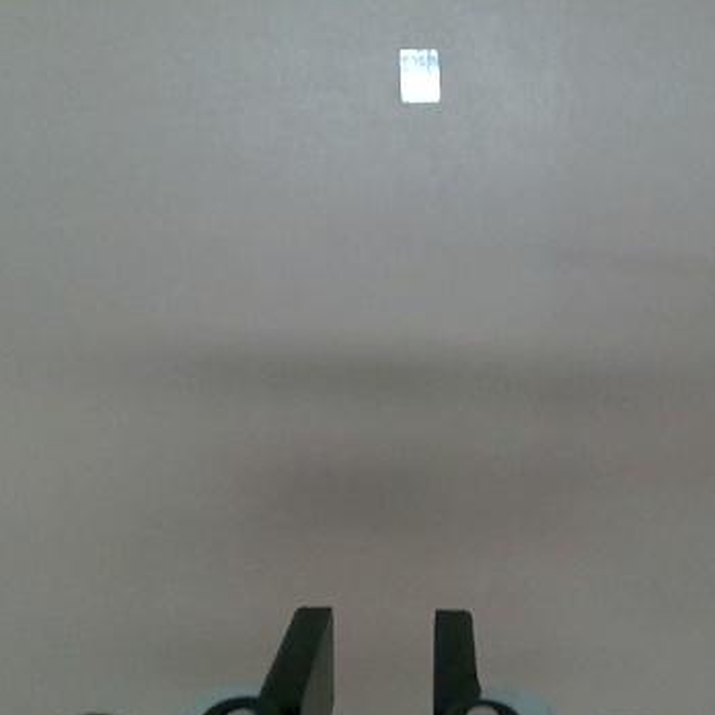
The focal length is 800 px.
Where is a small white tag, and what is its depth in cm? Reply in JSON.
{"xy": [420, 72], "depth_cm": 49.9}
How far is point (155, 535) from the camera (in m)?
0.57
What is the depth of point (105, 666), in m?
0.59
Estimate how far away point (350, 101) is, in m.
0.50
